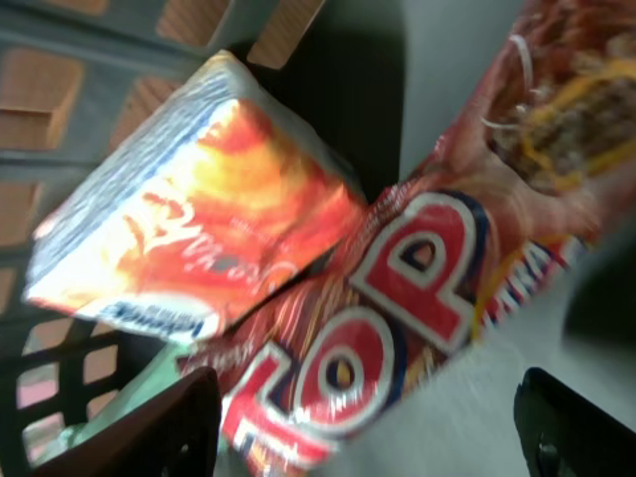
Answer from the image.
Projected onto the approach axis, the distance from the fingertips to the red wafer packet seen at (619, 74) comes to 9 mm.
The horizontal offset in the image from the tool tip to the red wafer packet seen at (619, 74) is 45 mm to the right.
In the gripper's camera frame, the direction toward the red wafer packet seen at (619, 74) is up.
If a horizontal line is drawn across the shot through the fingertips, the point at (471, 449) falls below it.
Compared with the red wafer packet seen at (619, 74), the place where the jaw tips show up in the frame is lower.
